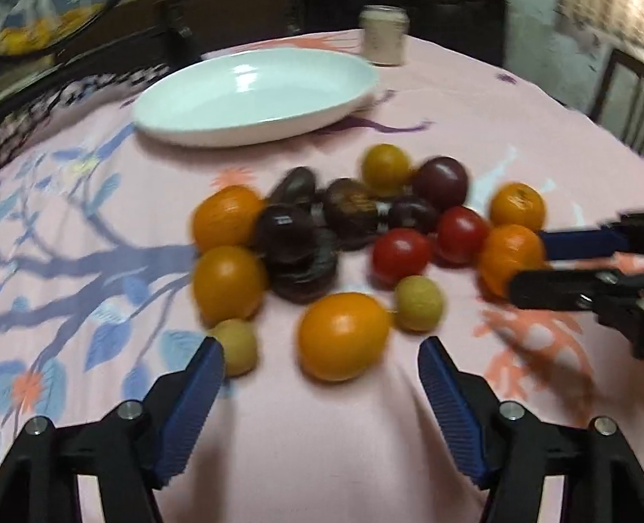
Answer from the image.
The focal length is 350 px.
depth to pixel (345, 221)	18.5 centimeters.
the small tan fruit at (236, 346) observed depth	14.1 centimeters.
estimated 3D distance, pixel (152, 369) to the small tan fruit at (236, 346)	4.8 centimeters.
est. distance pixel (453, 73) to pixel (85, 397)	54.7 centimeters.
